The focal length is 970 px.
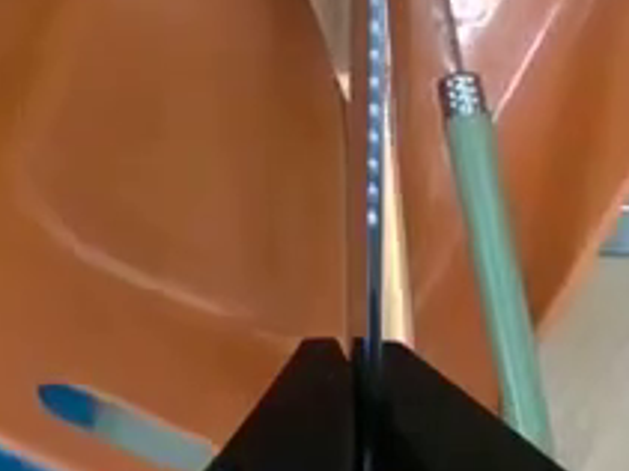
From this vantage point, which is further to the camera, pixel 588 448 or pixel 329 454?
pixel 588 448

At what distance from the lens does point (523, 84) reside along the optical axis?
24.3 cm

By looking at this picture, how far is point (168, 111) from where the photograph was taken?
0.237m

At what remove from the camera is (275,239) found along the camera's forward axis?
24.8 centimetres

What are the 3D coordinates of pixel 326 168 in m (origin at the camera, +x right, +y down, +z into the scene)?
(0.003, -0.017, 0.245)

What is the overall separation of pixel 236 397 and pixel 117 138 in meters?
0.070

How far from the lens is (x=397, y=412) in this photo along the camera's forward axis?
0.283 feet

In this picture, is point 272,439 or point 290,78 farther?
point 290,78

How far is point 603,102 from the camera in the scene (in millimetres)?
221

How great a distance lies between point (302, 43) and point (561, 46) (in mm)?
64

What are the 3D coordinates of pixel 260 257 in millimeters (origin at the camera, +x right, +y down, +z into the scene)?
(-14, 6, 249)

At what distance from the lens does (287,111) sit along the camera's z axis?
24.1 centimetres

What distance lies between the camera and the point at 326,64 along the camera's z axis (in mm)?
238

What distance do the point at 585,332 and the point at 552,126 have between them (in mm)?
63

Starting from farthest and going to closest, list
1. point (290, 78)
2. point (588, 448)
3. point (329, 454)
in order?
1. point (588, 448)
2. point (290, 78)
3. point (329, 454)

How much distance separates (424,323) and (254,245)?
0.047m

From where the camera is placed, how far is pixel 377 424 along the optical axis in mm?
87
